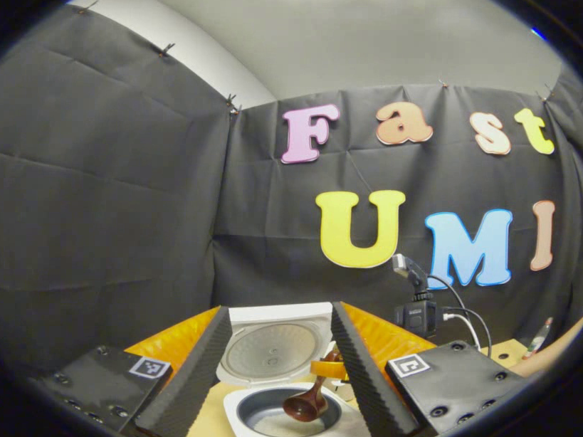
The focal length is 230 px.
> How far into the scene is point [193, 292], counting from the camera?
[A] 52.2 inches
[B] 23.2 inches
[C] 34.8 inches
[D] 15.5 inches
[C]
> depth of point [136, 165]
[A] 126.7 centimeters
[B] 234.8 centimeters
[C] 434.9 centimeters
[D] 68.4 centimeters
[D]
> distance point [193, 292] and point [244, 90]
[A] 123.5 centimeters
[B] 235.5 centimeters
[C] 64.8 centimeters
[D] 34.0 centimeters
[B]
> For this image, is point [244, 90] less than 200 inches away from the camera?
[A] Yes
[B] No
[A]
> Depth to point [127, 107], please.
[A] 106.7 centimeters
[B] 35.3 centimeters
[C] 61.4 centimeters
[C]
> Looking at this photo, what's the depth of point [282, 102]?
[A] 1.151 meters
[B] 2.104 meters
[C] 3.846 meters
[A]
